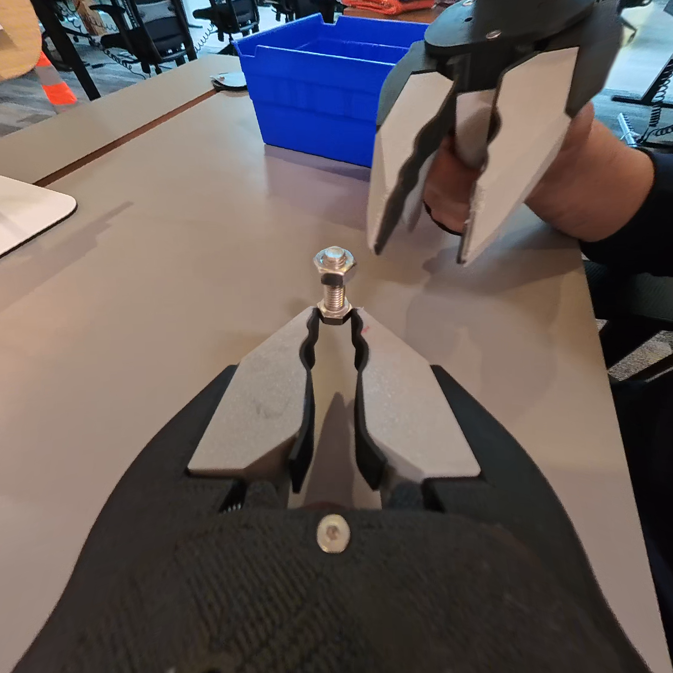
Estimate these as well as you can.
Which of the spot at pixel <659, 59> or the spot at pixel <114, 462> is the shorter distance from the camera? The spot at pixel <114, 462>.
camera to the spot at pixel <56, 400> distance pls
Roughly is fine. 7 inches.
What's the depth of the spot at pixel <609, 597> in this frame? Roughly is fine. 5 inches.
In this image, is the spot at pixel <580, 499> over 3 inches away from the camera? Reply YES or NO. YES.
Please determine how far apart the spot at pixel <349, 467> and the spot at pixel <659, 59> are. Roughly is fine. 232 inches.
When you look at this picture and think about how far things are from the camera, which would you say is nearer, the spot at pixel <374, 169> or the spot at pixel <349, 467>? The spot at pixel <374, 169>.
